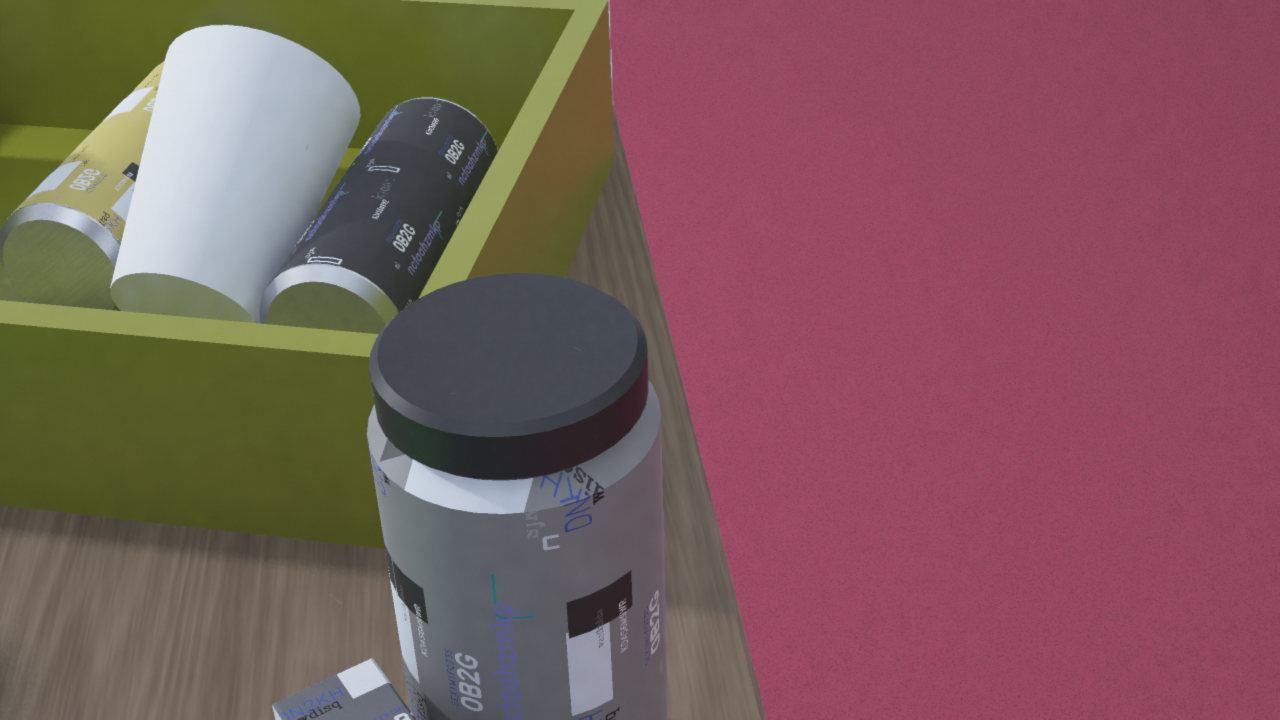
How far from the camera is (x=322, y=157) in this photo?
58.0cm

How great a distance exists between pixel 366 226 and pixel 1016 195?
5.358 feet

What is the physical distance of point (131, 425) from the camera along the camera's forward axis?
496 millimetres

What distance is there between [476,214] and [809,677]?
3.155ft

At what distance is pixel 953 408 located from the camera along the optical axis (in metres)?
1.716

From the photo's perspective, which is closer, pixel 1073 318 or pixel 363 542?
pixel 363 542

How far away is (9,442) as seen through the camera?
51.1 cm

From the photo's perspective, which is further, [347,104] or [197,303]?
[347,104]

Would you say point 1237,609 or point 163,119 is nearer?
point 163,119

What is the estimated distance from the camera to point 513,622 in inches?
13.67

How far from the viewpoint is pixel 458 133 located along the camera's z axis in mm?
626

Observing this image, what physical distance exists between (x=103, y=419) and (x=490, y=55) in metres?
0.255

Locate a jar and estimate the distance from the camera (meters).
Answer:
(522,502), 0.330 meters

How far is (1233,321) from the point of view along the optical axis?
183.4 centimetres

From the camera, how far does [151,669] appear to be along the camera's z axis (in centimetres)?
46.7

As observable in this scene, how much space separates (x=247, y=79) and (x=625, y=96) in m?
1.800

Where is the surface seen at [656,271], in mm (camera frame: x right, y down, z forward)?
(20, -108, 1951)

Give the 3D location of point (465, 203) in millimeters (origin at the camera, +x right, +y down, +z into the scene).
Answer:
(-66, -59, 610)
